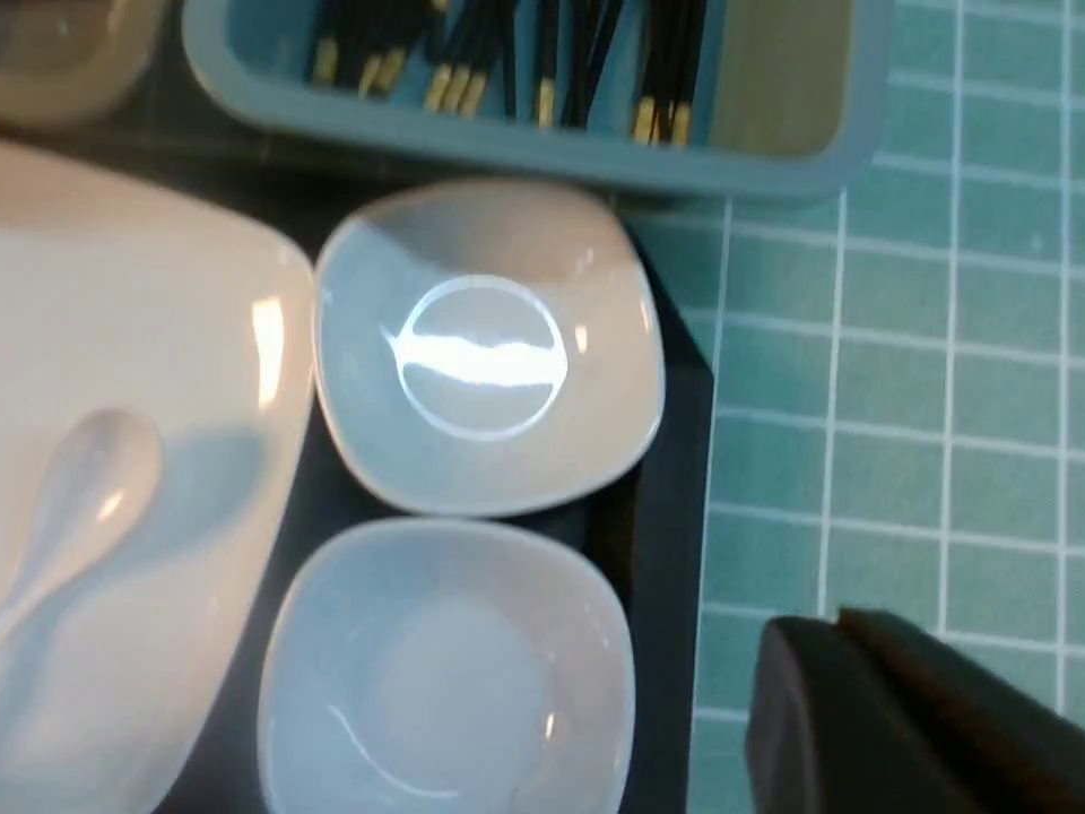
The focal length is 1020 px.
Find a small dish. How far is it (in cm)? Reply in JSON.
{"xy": [446, 696], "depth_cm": 37.9}
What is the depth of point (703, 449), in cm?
37.4
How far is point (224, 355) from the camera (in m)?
0.390
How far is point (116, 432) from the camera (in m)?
0.378
